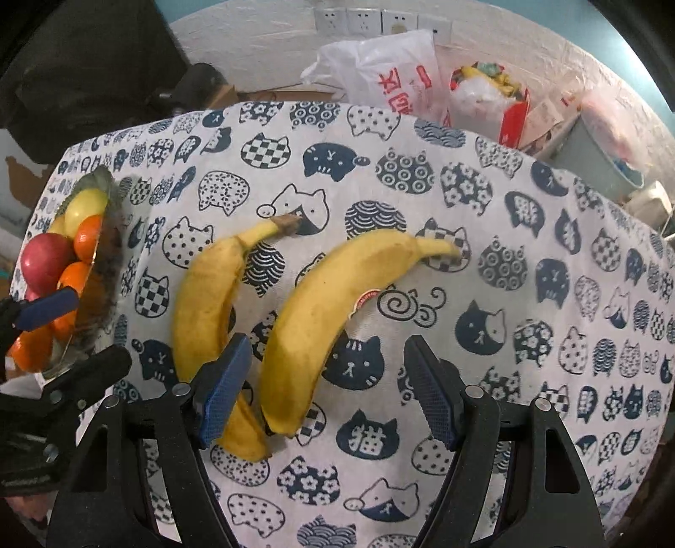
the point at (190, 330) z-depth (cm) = 12.5
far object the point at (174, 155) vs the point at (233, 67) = point at (233, 67)
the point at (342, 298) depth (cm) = 13.0
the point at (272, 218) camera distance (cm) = 16.3
